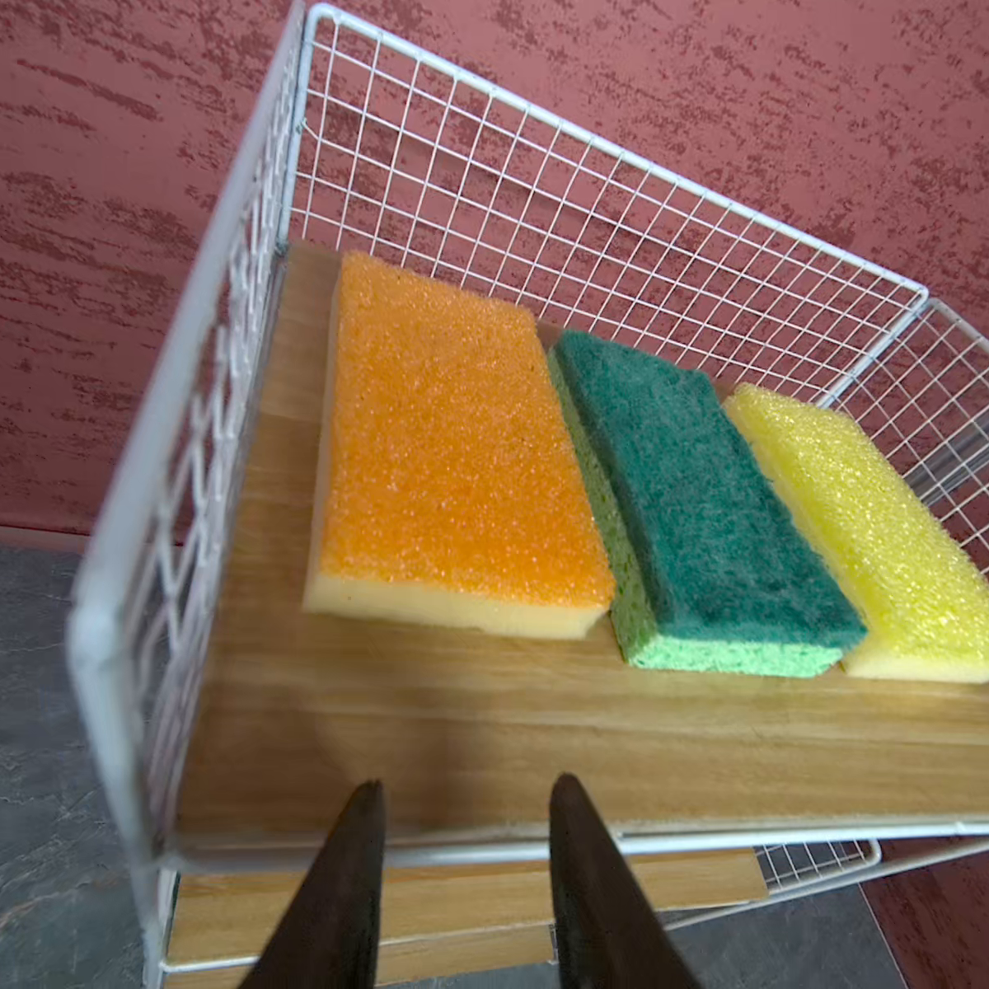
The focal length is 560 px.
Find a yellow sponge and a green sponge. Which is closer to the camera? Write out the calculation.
Yellow sponge: at (943, 626), depth: about 17.6 cm
Green sponge: at (728, 595), depth: about 14.6 cm
Compare the depths: 14.6 < 17.6
Closer to the camera: green sponge
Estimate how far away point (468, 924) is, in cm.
24.2
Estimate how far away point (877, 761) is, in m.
0.16
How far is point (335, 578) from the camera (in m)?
0.11
